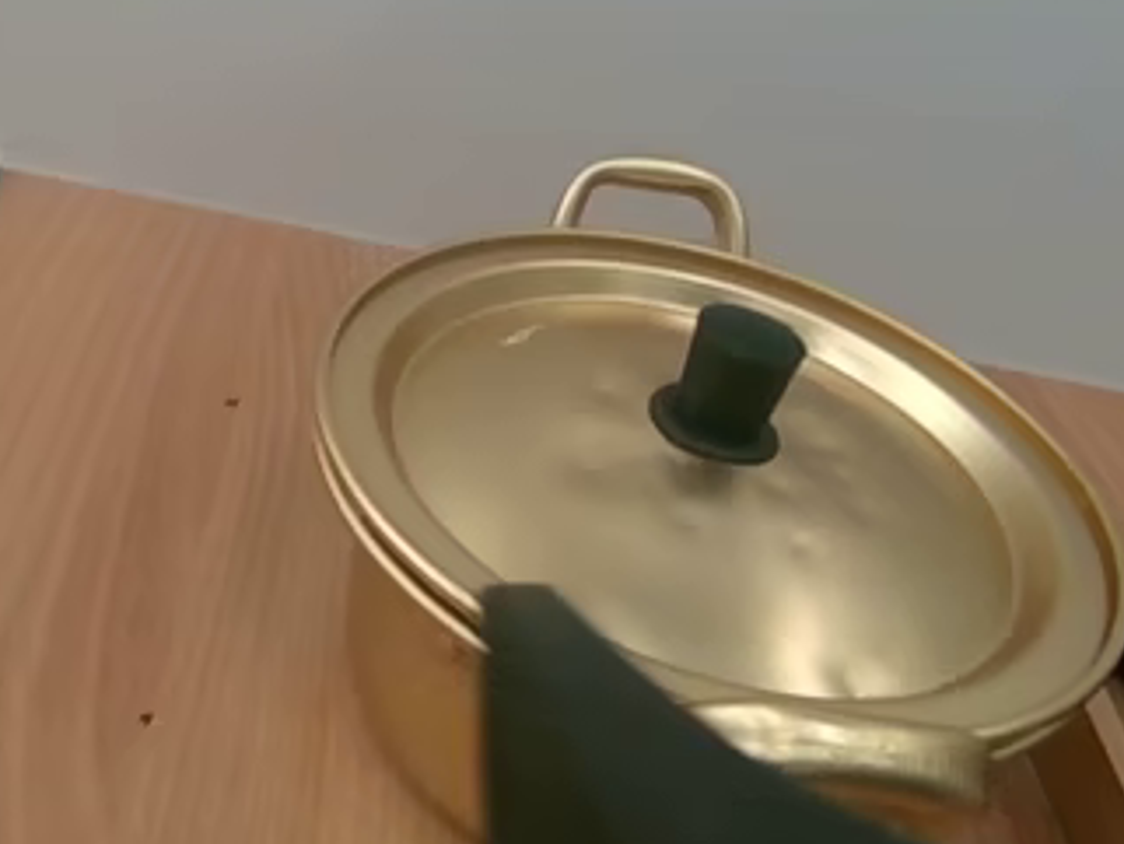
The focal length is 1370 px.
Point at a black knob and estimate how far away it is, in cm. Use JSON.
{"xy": [716, 411], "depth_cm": 28.0}
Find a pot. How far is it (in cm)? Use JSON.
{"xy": [786, 499], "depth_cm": 27.3}
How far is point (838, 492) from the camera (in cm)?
28.0
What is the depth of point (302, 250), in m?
0.491
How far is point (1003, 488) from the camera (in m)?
0.301
